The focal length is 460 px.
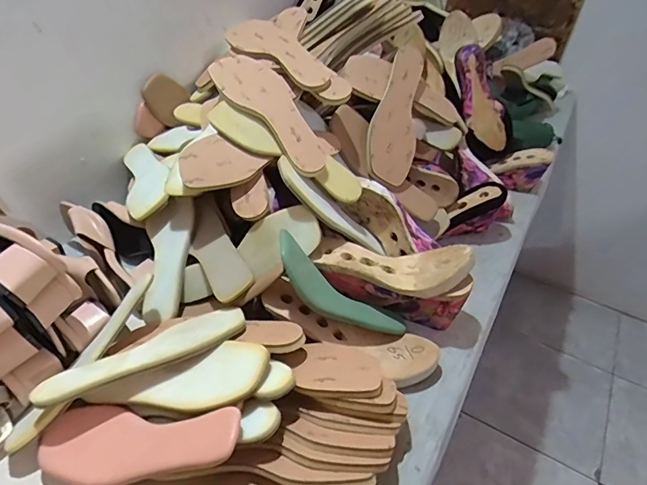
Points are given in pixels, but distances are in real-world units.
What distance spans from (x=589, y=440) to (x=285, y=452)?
3.916ft

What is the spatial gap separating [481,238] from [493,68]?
19.95 inches

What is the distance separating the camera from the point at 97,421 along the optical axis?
0.52 m

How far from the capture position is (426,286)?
615 millimetres

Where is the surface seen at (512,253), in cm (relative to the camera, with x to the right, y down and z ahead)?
(33.4, 2.0, 80.7)

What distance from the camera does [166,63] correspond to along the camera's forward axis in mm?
836

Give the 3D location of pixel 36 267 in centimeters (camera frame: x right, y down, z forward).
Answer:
(-31.7, 2.8, 50.2)

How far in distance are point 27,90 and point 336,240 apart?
0.49m

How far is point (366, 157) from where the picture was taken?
72.3cm

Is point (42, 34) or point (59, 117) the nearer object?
point (42, 34)

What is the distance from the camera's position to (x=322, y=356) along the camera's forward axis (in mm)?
565

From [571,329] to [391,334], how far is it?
1208 mm

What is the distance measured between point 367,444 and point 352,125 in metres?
0.48

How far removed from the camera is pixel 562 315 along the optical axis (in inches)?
63.43

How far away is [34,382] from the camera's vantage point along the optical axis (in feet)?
1.82

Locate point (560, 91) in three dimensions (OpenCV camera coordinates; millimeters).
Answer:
(659, -420, 1265)

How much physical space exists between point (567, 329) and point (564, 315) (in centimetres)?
6.5

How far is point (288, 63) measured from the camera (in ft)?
2.26

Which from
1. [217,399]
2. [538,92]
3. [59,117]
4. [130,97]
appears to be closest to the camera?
[217,399]

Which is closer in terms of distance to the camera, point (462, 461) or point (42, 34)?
point (42, 34)

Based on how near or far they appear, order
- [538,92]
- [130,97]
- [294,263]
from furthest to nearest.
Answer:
[538,92], [130,97], [294,263]

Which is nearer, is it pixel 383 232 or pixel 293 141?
pixel 293 141

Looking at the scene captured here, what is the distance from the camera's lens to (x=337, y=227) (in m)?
0.65
